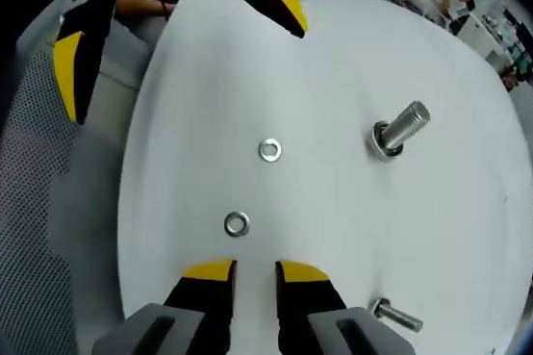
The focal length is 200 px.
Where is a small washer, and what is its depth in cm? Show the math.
Location: (236, 221)
Endpoints: (224, 224), (249, 224)
Apparent span = 249 − 224 = 25 px
True span ≈ 1.9 cm
Depth = focal length × true span ÷ apparent span = 200 × 1.9 ÷ 25 = 15.2 cm
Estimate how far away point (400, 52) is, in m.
0.20
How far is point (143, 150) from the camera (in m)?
0.17
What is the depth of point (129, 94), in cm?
20.6
